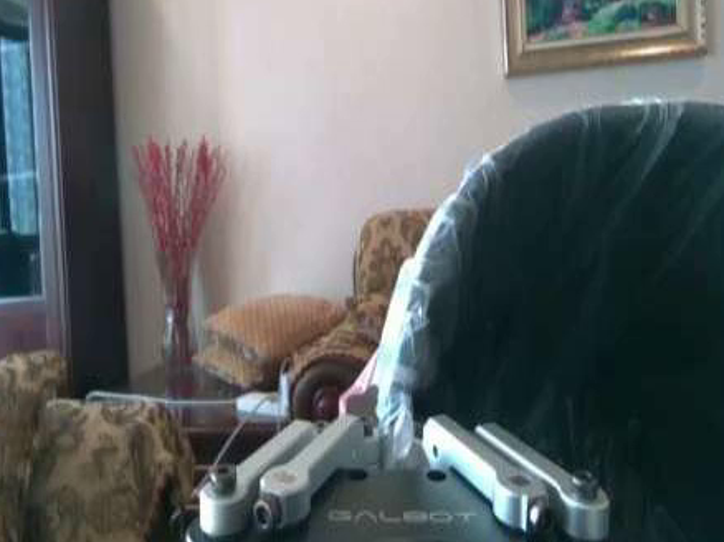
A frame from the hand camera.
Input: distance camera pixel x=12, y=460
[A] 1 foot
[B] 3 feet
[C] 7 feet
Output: B
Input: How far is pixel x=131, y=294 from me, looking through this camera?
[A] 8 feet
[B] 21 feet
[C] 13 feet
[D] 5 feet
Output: A
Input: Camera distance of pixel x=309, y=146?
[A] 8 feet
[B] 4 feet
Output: A
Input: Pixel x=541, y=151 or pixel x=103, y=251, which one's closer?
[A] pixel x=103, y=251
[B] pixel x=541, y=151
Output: B
